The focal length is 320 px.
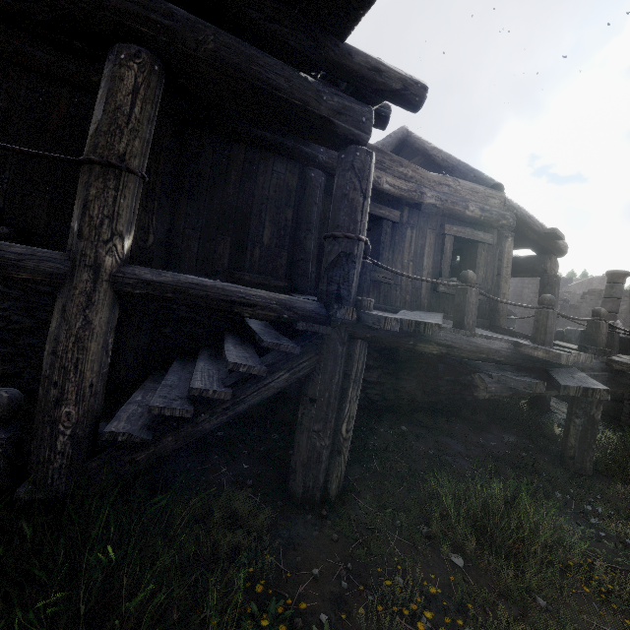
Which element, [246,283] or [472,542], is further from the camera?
[246,283]

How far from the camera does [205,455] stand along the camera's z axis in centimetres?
388

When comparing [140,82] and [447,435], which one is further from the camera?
[447,435]

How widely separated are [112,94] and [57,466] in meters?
3.08

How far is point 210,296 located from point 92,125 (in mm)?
1710

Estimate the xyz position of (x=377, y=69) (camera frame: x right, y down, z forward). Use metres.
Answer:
(0.65, -2.54, 3.26)

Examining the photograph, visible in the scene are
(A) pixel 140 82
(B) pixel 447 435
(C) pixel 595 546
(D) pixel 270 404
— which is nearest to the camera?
(A) pixel 140 82

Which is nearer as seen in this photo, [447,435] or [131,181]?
[131,181]

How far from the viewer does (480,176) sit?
7297mm

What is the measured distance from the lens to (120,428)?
2.73 m

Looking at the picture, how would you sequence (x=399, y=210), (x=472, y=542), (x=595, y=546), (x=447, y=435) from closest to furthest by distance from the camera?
(x=472, y=542) < (x=595, y=546) < (x=447, y=435) < (x=399, y=210)

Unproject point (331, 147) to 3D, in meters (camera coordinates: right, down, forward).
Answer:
(0.18, -1.91, 3.58)

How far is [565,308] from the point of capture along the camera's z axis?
3581cm

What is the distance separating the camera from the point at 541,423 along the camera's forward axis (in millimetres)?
6824

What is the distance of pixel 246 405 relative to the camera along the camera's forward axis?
3104mm

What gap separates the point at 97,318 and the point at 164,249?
238 cm

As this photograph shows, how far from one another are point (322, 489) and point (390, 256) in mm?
4415

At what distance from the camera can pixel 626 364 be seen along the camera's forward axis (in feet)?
15.6

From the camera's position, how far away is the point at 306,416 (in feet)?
10.9

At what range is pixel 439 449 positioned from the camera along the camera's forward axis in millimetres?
5109

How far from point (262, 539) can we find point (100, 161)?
3.49 metres

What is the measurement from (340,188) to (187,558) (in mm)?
3661

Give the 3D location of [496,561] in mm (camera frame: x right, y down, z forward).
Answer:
(1628, 2211, 2824)
